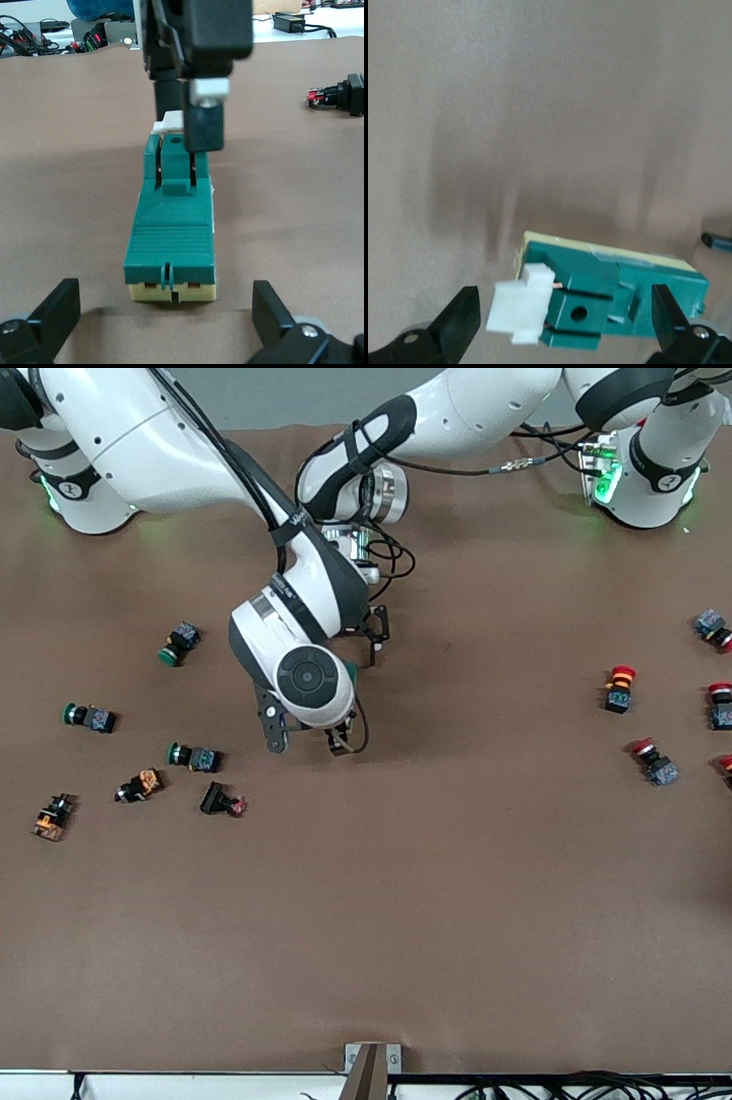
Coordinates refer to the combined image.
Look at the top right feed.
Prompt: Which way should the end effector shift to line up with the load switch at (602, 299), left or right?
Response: I'd say right.

